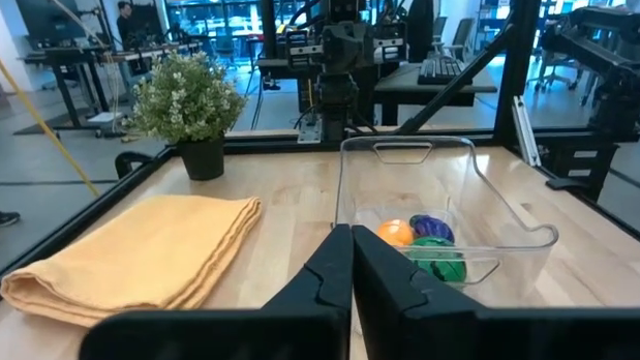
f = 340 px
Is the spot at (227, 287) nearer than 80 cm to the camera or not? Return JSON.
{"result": true}
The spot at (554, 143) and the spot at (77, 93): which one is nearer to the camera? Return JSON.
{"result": "spot at (554, 143)"}
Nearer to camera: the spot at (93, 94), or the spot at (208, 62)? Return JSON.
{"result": "spot at (208, 62)"}
